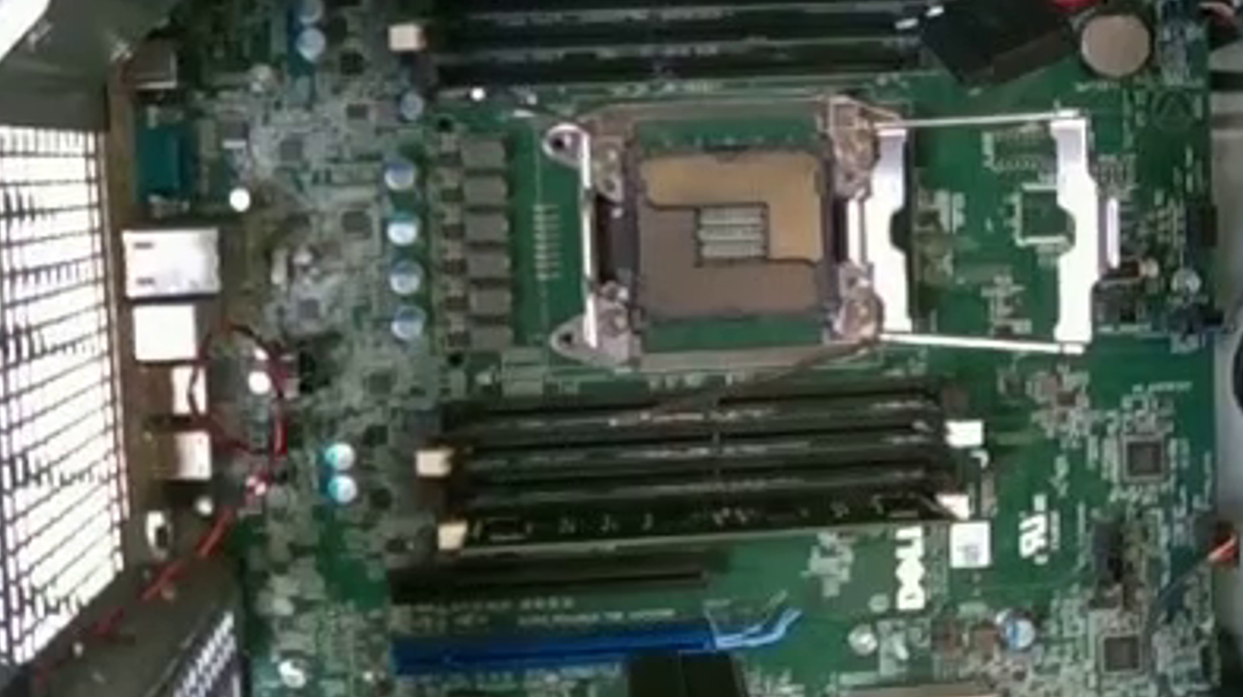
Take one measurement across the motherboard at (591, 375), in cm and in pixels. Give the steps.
Real size ≈ 29.3 cm
Edge pixels: (178, 375), (1209, 375)
Size in the image = 1209 - 178 = 1031 px
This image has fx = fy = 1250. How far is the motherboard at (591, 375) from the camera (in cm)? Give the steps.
Depth = focal length × real size / size in the image = 1250 × 29.3 / 1031 = 35.5 cm
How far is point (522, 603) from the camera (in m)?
0.354
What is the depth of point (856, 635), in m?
0.359
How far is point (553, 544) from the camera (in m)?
0.330
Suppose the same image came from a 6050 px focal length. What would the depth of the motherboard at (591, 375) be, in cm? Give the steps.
Depth = focal length × real size / size in the image = 6050 × 29.3 / 1031 = 171.9 cm
